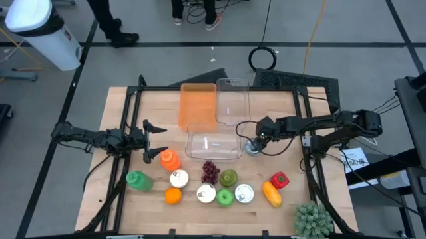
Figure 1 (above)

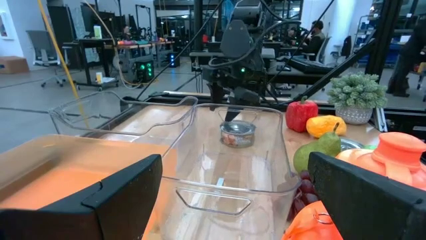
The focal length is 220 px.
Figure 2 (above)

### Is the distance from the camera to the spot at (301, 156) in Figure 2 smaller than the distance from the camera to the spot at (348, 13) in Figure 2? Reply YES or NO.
YES

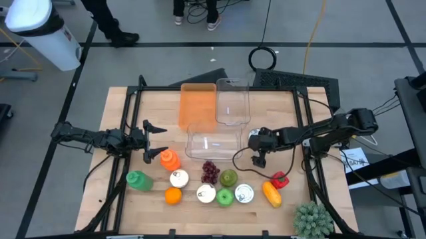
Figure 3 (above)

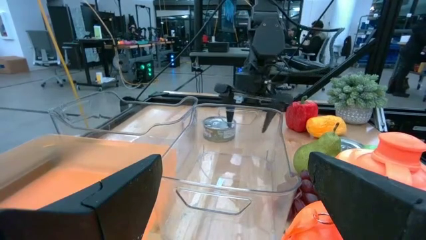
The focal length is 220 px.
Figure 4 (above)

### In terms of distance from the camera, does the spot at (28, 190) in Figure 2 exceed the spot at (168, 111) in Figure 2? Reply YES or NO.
NO

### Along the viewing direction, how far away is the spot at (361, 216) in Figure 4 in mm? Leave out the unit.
73

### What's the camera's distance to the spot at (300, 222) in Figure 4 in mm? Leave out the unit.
200

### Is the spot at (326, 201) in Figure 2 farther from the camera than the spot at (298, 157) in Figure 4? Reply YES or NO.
NO

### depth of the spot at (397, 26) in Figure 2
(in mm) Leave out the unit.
589

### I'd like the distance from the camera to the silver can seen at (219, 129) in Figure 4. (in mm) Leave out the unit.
485

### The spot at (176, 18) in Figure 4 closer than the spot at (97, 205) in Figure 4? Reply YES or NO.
NO

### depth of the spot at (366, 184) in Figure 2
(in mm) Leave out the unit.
70

